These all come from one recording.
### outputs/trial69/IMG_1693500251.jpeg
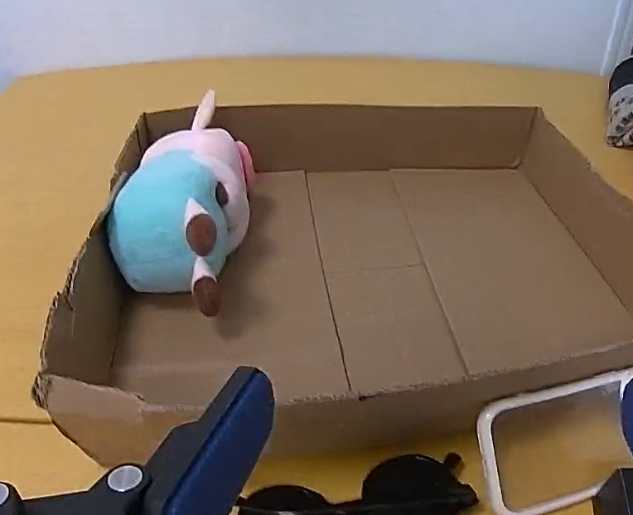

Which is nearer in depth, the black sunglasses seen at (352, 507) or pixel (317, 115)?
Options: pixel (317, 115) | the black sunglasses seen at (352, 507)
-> the black sunglasses seen at (352, 507)
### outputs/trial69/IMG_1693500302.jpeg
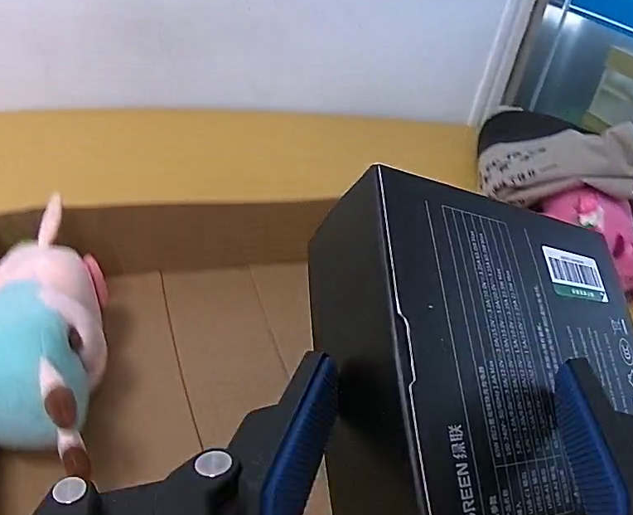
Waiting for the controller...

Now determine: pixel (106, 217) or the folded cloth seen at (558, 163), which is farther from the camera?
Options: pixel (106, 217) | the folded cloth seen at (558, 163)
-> the folded cloth seen at (558, 163)
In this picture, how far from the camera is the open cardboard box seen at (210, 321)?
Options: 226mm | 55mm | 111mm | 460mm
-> 460mm
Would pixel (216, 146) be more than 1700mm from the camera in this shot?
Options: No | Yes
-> No
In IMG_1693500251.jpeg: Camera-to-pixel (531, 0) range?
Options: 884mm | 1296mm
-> 884mm
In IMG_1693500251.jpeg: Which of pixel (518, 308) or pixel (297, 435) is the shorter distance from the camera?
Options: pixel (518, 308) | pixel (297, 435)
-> pixel (297, 435)
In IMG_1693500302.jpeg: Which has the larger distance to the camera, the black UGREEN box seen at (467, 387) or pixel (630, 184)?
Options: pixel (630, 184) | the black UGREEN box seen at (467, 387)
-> pixel (630, 184)
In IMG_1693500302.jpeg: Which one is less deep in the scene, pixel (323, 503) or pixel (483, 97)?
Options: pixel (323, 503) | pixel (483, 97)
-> pixel (323, 503)
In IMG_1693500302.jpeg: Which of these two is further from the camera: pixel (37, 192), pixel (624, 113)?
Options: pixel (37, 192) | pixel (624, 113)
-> pixel (624, 113)
